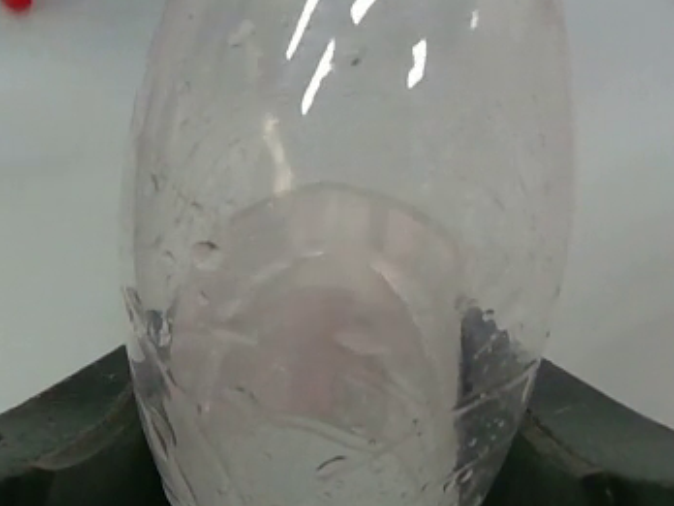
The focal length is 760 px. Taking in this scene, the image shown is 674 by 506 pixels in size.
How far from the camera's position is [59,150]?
373 millimetres

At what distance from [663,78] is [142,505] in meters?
0.528

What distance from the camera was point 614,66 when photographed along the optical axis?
52.5cm

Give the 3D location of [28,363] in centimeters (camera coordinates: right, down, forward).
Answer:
(-12.1, 4.3, 29.7)

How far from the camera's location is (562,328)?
0.363m

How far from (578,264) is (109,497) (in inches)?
13.75

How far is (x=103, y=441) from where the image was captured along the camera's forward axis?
78mm

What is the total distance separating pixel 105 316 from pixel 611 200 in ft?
0.926

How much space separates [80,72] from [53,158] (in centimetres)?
7.0

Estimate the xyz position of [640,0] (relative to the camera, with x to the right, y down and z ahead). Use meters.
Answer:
(0.244, -0.202, 0.599)

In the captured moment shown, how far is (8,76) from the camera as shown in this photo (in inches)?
15.80

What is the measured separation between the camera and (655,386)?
35.0cm

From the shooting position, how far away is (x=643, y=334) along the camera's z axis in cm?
36.9

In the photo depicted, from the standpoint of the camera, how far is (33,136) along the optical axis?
0.376 m

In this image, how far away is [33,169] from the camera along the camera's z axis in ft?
1.188

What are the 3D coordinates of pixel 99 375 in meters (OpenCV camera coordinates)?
(-0.031, 0.016, 0.098)
